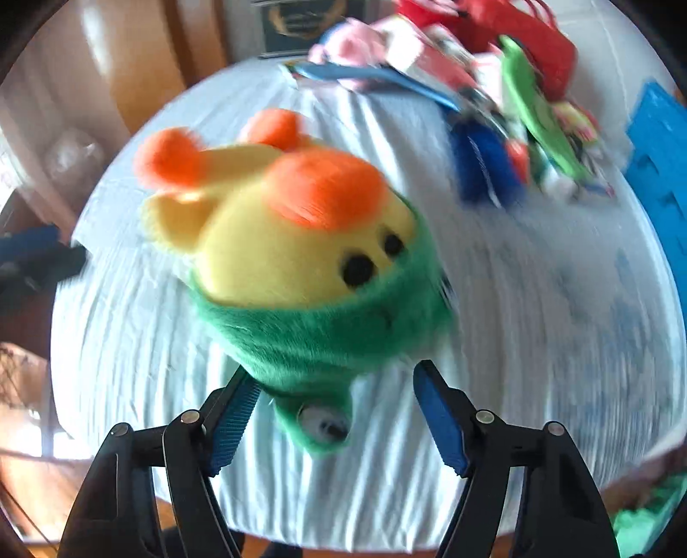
larger camera distance pixel <296, 344> or pixel <559, 371>:
pixel <559, 371>
depth of pixel <211, 309>:
79 millimeters
deeper object, pixel <414, 157> vs pixel <341, 405>:
pixel <414, 157>
farther target (pixel <304, 427>, pixel <548, 343>):
pixel <548, 343>
